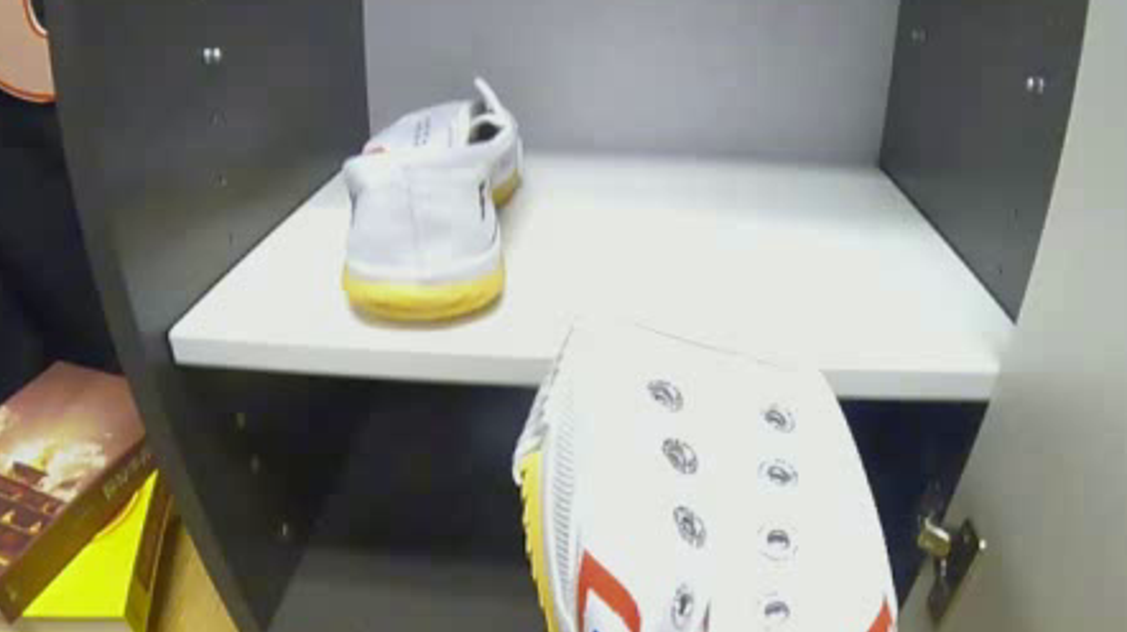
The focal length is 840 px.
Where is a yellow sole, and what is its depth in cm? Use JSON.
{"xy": [396, 301], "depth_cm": 28.2}
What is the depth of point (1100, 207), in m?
0.229
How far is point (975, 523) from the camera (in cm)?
31.1
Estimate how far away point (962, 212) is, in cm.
36.4
